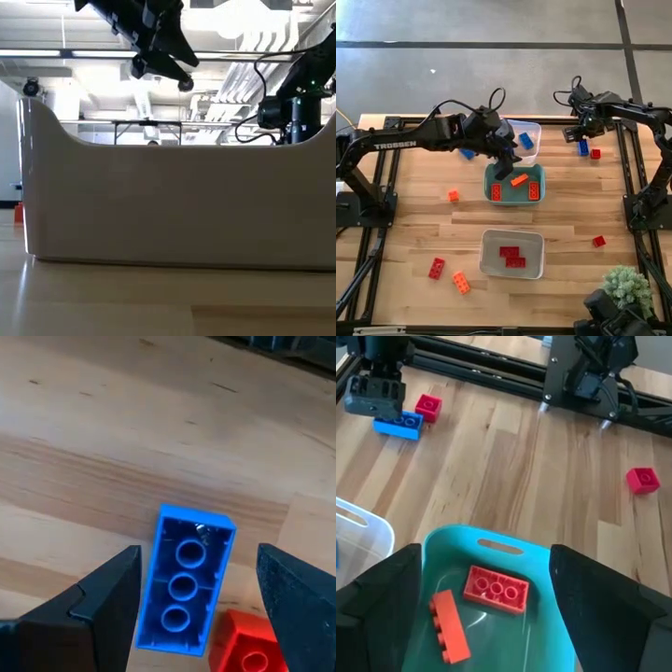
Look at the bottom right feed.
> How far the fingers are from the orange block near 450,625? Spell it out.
one hundred ninety-eight millimetres
